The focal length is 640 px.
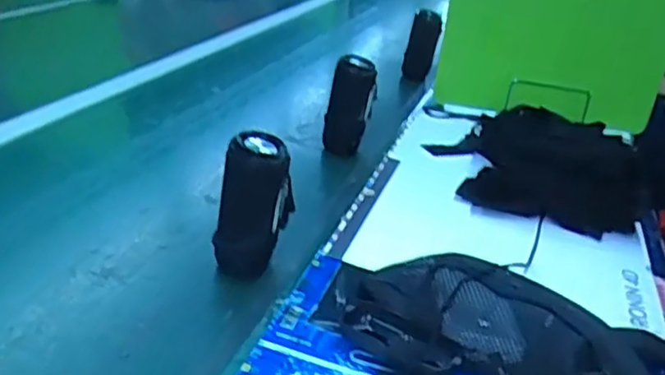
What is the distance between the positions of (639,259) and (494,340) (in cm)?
33.4

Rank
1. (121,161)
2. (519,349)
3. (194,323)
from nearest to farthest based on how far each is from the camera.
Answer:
(519,349), (194,323), (121,161)

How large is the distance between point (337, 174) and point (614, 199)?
1.275 ft

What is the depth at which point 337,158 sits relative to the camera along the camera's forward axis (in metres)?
0.968

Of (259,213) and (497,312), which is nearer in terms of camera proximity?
(497,312)

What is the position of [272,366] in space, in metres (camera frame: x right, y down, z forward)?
(-0.052, 0.154, 0.549)

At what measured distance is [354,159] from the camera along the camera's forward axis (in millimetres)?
951

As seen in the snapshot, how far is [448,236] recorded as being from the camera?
898 mm

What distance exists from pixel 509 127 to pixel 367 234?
254 mm

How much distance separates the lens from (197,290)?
635mm

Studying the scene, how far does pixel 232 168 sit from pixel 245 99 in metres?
0.450

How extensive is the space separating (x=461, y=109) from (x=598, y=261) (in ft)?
1.443

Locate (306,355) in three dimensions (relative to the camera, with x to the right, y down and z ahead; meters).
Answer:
(-0.023, 0.149, 0.564)

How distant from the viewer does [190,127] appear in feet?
3.208

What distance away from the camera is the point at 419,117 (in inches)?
43.19

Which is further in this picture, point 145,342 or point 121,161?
point 121,161

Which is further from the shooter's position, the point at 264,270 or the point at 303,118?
the point at 303,118

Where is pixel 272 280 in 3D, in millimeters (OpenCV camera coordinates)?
(-64, 99, 685)

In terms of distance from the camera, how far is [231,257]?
0.652 metres

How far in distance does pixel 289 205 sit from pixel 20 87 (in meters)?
1.208

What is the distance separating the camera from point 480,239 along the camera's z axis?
2.897 ft

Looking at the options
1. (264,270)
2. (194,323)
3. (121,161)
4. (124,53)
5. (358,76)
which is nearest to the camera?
(194,323)

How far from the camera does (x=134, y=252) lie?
676mm
